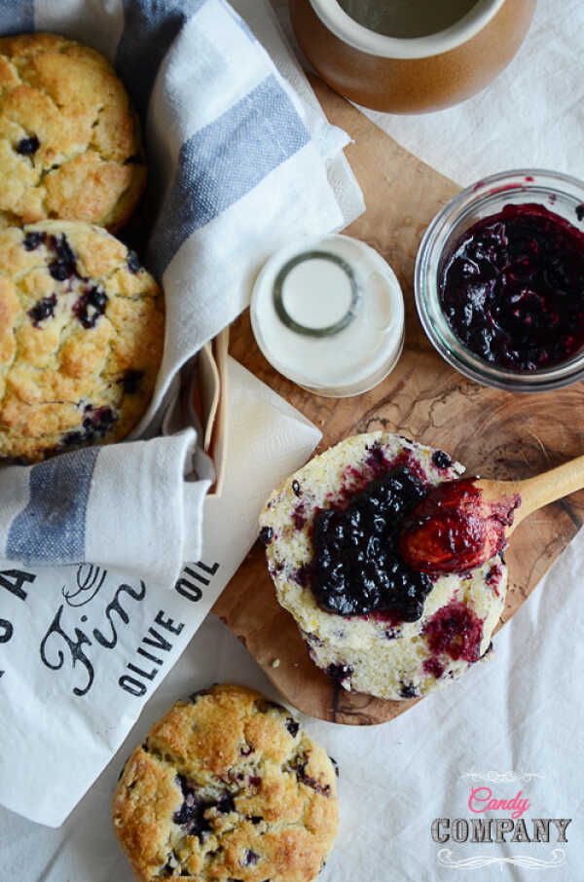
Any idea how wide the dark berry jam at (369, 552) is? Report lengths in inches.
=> 1.5 inches
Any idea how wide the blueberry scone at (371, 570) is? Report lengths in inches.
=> 3.2 inches
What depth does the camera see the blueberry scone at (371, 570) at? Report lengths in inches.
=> 15.4 inches
